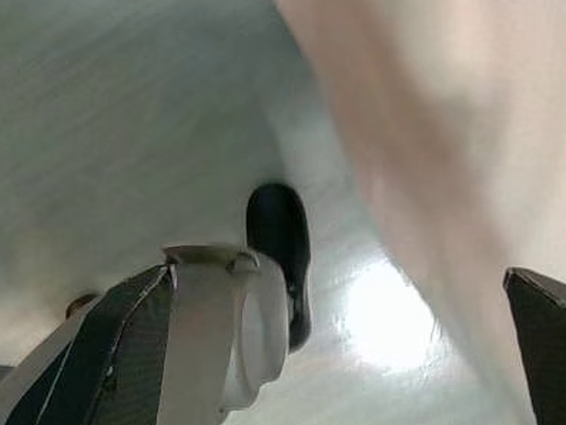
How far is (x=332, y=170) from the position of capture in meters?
0.652

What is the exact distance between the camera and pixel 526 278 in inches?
4.20

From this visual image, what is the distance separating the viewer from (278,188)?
25.84 inches

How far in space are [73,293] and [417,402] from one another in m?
0.423

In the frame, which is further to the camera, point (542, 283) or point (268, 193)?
point (268, 193)

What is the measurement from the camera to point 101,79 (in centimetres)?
67.1

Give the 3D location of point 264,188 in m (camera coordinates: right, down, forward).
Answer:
(-0.021, -0.027, 0.658)

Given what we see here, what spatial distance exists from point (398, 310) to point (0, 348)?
1.553 ft

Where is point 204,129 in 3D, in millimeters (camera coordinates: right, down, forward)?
(-90, -95, 663)

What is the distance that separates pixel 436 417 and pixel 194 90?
0.467 metres

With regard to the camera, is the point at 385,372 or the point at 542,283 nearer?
the point at 542,283

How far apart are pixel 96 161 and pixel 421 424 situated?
48.6 centimetres

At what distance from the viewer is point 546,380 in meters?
0.096

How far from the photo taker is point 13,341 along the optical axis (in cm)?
69.8

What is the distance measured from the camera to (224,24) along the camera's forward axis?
64.7cm

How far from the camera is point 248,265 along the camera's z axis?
0.377 meters

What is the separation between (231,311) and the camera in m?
0.325

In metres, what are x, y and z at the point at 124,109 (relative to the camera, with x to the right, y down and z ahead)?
(-0.182, -0.119, 0.671)

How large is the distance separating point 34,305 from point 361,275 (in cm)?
38.6

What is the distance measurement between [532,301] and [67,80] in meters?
0.667
